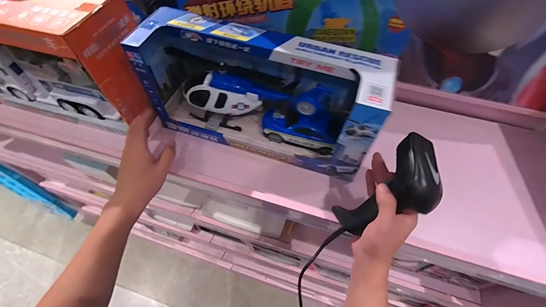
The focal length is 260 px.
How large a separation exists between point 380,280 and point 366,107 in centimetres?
22.8

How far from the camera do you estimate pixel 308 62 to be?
0.373 metres

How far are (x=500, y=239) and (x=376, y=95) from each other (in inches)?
12.91

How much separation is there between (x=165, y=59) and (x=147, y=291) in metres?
1.479

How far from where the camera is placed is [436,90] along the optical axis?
0.522m

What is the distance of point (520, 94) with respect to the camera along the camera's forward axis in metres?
0.475

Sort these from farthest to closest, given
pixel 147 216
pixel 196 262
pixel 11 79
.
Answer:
1. pixel 196 262
2. pixel 147 216
3. pixel 11 79

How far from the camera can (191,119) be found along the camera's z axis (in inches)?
19.98

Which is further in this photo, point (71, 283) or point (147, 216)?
point (147, 216)

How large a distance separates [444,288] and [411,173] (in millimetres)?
486

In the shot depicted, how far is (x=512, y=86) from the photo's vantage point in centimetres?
46.7

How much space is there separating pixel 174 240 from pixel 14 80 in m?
0.915

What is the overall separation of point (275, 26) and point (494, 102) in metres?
0.461

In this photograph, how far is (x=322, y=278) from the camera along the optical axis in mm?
890

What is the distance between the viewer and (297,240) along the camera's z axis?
693 millimetres

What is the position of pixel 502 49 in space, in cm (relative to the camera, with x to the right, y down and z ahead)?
(39.3, -17.9, 42.4)

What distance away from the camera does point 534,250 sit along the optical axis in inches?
15.62

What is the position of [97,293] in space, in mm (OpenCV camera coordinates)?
(-256, 206, 395)

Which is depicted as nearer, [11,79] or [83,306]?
[83,306]

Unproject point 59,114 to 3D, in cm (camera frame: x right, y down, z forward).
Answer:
(-43.4, -8.0, 54.5)

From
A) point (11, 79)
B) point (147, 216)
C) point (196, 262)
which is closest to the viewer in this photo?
point (11, 79)

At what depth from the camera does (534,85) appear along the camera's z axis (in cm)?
45.3

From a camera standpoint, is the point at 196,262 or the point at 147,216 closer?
the point at 147,216
